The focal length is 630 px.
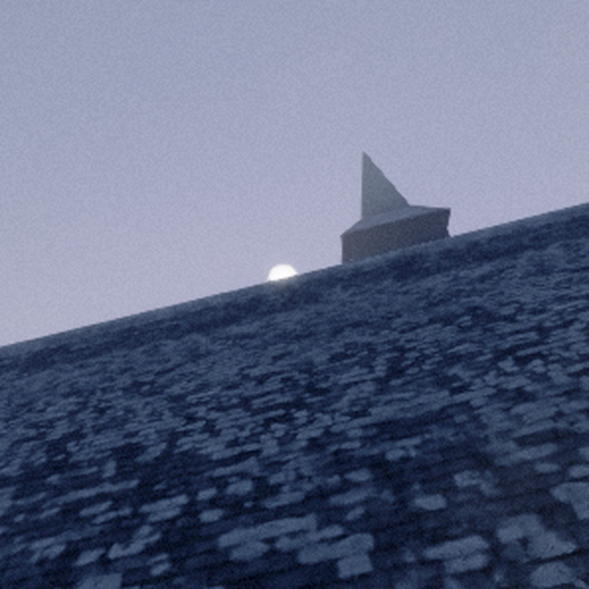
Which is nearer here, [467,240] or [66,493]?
[66,493]

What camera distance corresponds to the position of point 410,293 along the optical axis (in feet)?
35.9

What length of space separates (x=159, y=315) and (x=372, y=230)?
13.8 meters

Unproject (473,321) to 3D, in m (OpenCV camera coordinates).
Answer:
(2.62, 0.43, 9.11)

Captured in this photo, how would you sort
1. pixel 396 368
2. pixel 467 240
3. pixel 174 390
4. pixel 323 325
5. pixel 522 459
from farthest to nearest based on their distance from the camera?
pixel 467 240 > pixel 323 325 > pixel 174 390 > pixel 396 368 > pixel 522 459

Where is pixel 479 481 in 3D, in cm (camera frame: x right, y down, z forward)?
(171, 174, 566)

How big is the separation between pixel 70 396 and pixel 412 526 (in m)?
6.58

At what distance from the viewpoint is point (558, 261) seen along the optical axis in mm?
10493

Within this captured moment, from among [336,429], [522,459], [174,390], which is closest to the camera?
[522,459]

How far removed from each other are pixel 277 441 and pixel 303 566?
215 centimetres

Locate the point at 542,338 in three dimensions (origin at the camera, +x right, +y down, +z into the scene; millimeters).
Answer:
(3204, 604, 7999)

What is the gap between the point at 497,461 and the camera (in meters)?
5.87

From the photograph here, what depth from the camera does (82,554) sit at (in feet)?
19.8

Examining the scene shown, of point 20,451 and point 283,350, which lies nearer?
point 20,451

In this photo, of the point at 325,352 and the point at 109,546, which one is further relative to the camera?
the point at 325,352

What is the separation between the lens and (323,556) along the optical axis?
5.22 metres

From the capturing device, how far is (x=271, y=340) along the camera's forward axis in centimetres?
1036

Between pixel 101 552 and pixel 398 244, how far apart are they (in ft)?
65.7

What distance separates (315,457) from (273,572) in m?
1.68

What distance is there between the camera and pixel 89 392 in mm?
10024

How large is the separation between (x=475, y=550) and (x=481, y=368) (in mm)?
3155

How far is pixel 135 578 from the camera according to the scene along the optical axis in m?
5.53

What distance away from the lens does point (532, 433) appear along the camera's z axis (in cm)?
613
